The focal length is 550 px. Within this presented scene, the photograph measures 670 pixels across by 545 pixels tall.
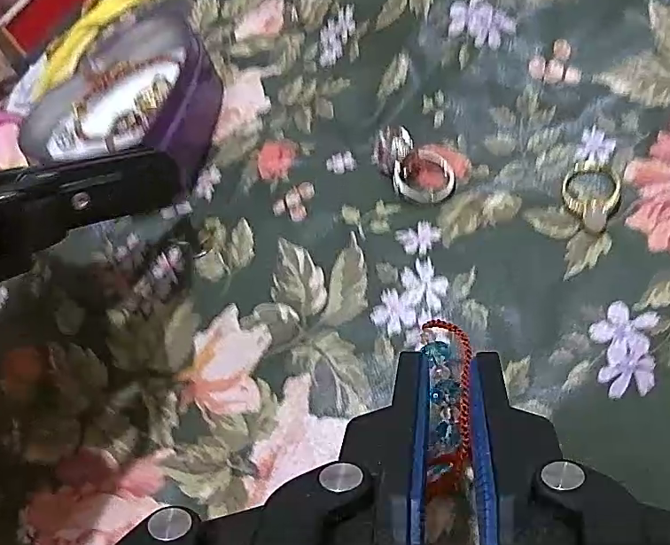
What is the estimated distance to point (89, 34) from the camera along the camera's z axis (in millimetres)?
483

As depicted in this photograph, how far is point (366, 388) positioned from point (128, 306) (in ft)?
0.320

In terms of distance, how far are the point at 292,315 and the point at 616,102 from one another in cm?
13.0

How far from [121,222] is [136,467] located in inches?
4.04

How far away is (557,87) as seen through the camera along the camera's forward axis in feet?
0.567

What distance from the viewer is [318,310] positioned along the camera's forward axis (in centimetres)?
16.7

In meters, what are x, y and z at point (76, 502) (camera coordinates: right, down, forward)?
(-0.085, 0.073, 0.151)

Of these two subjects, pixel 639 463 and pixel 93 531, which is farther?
pixel 93 531

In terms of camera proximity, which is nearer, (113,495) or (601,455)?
(601,455)

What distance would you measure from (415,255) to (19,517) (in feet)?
0.550

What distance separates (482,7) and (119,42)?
17.7 cm

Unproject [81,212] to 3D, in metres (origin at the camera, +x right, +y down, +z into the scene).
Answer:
(-0.083, -0.018, 0.164)

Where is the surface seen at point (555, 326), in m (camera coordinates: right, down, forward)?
(0.060, 0.016, 0.142)

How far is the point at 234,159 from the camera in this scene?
21.5 cm

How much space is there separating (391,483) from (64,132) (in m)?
0.229

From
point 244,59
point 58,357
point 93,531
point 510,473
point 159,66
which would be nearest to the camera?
point 510,473

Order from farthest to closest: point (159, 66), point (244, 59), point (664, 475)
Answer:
point (244, 59), point (159, 66), point (664, 475)

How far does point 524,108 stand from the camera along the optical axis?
0.583ft

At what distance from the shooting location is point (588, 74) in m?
0.168

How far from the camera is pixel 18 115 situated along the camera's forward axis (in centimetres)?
63.9

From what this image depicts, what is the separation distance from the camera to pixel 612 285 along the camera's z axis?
14.2cm

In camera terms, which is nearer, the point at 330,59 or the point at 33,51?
the point at 330,59

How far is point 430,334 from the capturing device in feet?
0.491
